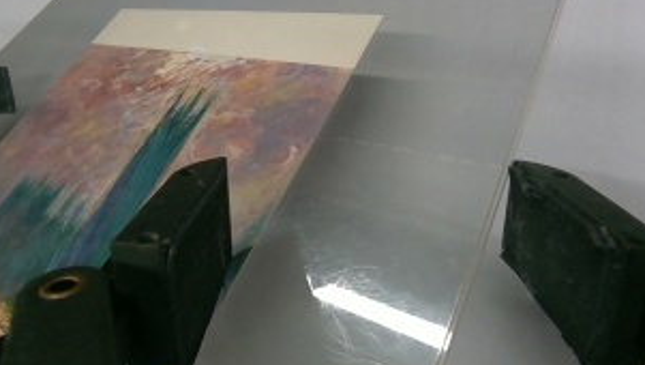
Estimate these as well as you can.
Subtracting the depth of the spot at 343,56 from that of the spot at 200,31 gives 36 mm.
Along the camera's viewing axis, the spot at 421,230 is 134 mm out.
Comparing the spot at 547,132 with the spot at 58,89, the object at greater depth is the spot at 58,89.
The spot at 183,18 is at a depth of 178 mm.
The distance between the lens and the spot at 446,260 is 127 mm.
